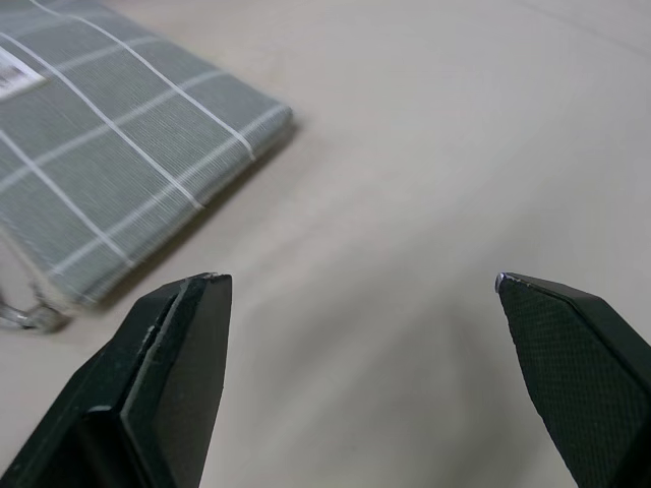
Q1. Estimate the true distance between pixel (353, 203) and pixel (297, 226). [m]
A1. 0.026 metres.

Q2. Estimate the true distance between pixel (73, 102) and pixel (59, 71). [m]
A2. 0.026 metres.

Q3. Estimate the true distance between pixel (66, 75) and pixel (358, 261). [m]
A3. 0.174 metres.

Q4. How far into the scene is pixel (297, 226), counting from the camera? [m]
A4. 0.168 metres.

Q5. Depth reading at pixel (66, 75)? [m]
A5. 0.199 metres.

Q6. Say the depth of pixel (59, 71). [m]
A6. 0.200 metres.

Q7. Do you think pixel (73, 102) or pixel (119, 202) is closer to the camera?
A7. Pixel (119, 202).

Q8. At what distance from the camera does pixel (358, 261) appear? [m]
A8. 0.160 metres.

